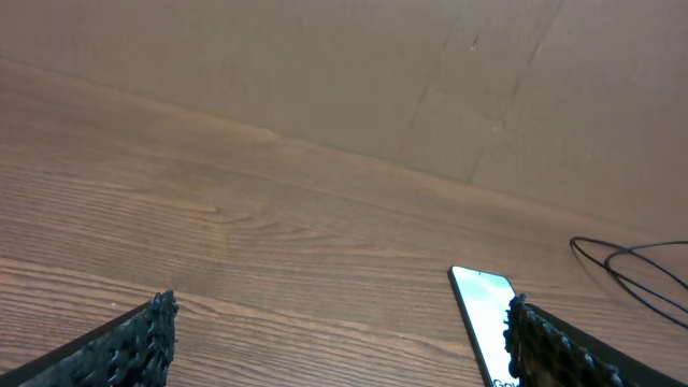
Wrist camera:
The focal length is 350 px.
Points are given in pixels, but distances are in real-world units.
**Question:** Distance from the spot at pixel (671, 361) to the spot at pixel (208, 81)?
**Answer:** 72.1 cm

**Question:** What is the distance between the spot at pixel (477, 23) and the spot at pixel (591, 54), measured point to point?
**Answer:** 19.9 cm

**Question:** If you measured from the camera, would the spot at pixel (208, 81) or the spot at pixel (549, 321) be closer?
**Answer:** the spot at pixel (549, 321)

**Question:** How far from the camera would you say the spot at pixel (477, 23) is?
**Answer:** 53.5 cm

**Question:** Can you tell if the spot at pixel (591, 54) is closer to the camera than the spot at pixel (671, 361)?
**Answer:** no

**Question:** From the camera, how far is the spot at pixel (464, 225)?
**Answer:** 51.9 cm

